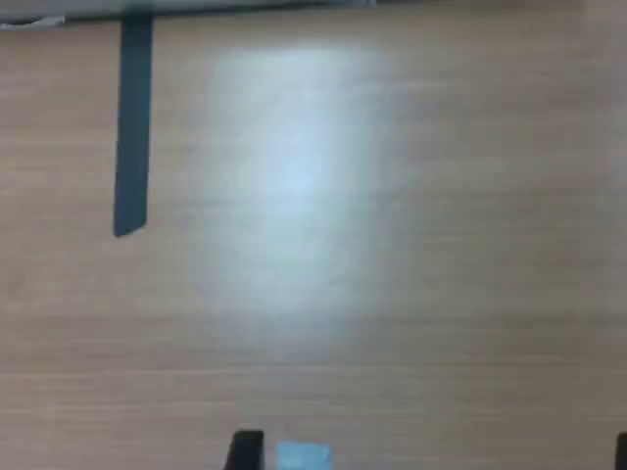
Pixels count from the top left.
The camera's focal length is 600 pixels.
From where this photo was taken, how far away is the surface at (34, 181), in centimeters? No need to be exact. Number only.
43
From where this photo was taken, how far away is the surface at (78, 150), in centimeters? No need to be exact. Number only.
43
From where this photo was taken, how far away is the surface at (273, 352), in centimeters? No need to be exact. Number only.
39
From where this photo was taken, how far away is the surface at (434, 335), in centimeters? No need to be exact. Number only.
38
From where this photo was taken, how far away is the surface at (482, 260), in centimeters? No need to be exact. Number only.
38
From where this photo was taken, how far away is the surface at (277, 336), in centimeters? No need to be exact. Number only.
39
